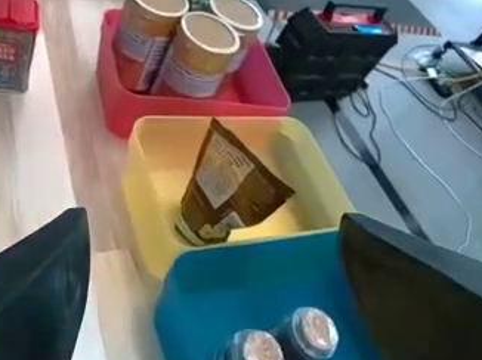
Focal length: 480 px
Does reaching the yellow bin at 299,158 mean moving the hand left or right?
right
Distance from the jaw tips to the pink bin at 198,108 along the approach axis?
14.0 in
Does the direction the gripper faces take it within 1.2 in of the pink bin at 198,108?
no
How far forward along the approach axis does the yellow bin at 299,158 sit relative to the gripper's fingertips?
14.5 in
